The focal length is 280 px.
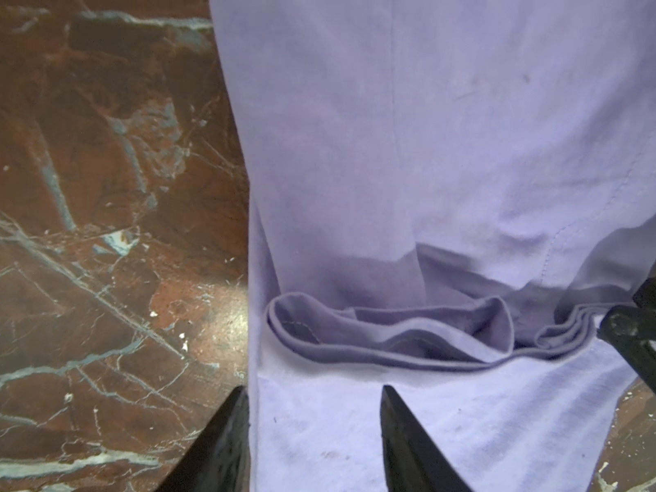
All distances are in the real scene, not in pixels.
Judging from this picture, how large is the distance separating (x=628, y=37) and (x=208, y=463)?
0.602 ft

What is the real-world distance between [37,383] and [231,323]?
9.2 centimetres

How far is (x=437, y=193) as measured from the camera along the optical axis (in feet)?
0.368

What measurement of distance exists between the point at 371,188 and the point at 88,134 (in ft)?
0.346

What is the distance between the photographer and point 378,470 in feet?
0.515

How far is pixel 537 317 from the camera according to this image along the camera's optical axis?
13.9 centimetres

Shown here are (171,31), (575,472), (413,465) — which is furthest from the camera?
(575,472)

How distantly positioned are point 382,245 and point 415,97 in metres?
0.052

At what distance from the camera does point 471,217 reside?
0.383 feet

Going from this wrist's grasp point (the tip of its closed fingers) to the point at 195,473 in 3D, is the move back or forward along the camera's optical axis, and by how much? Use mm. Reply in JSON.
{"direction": "back", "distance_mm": 35}

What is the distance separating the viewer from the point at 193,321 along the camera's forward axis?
0.408 feet

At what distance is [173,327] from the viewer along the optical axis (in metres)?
0.124

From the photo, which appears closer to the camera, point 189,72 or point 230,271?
point 189,72

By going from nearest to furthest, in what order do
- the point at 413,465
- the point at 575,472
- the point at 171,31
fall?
the point at 413,465, the point at 171,31, the point at 575,472

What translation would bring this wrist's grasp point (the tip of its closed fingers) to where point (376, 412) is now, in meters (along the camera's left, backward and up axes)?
(-0.030, -0.044, -0.026)

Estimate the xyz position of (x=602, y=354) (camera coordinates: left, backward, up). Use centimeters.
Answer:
(-14.0, -15.0, -5.2)

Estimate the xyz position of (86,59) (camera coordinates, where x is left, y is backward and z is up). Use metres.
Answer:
(0.083, -0.090, 0.060)

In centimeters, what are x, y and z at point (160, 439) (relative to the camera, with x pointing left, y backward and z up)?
(8.8, -14.0, -9.5)

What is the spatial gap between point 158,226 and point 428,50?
0.119 metres

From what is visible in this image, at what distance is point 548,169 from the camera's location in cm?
11.5

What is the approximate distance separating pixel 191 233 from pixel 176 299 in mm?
30

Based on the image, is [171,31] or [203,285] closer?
[171,31]

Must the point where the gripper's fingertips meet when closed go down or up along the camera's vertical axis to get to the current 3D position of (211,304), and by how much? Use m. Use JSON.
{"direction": "up", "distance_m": 0.025}

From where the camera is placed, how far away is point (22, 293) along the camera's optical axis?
0.107m

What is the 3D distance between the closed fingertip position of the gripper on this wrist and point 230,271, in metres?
0.061

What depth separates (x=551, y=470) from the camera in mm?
175

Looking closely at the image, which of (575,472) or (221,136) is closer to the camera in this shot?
(221,136)
